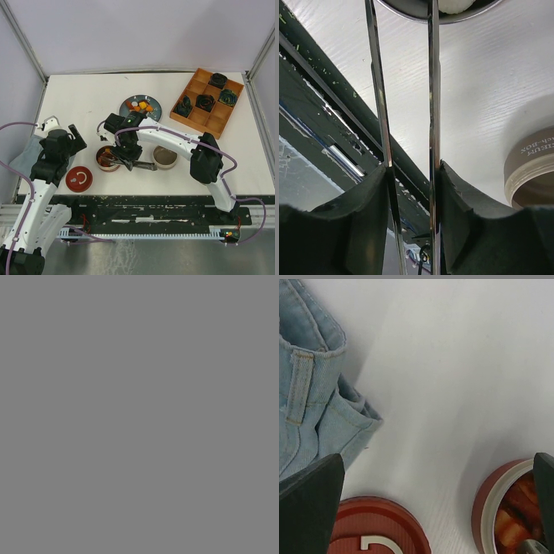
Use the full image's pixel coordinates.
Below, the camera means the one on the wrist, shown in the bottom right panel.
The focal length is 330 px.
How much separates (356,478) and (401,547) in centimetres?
7.1

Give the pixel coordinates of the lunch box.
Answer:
(491, 503)

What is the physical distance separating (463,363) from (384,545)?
0.593 feet

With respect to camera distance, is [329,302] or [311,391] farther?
[329,302]

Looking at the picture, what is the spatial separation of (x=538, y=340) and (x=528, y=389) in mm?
54

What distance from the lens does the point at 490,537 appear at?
25.3 centimetres

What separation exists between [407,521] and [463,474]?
68 mm

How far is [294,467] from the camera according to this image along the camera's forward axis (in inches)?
10.23

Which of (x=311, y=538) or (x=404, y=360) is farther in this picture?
(x=404, y=360)

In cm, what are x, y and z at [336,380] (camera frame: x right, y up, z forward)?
(-5.8, 2.6, 24.3)

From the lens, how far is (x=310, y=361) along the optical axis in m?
0.215

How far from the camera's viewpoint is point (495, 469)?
0.307 m

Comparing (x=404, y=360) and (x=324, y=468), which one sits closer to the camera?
(x=324, y=468)

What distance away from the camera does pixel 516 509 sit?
27.2 centimetres

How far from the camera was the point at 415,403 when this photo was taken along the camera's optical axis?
1.006 ft

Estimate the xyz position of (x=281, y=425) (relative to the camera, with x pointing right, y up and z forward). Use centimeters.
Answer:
(-10.1, -0.7, 25.4)

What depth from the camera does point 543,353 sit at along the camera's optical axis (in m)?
0.332

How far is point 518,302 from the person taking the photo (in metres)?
0.335
